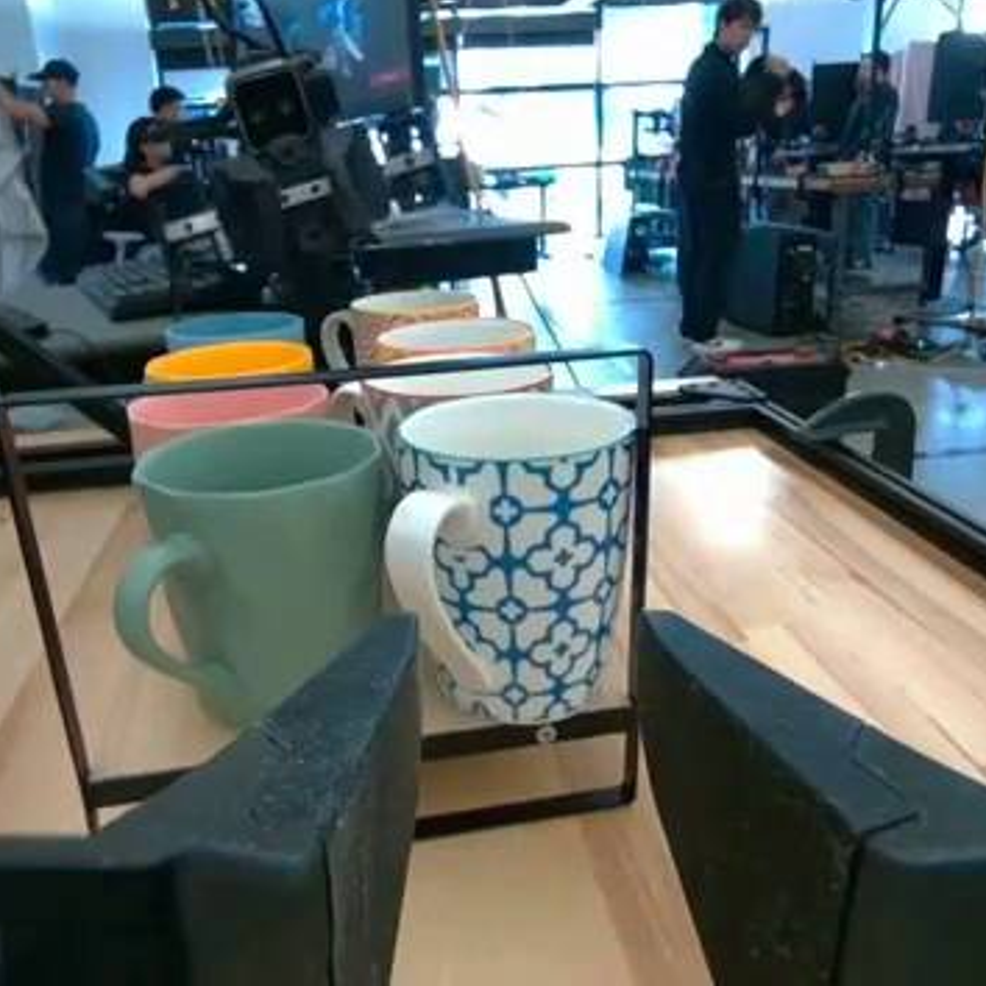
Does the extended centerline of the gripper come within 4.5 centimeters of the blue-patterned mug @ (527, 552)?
No
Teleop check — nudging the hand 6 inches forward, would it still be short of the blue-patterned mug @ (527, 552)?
Yes
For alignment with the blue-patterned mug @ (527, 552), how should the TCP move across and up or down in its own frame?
1.5 centimeters right, then 7.1 centimeters down
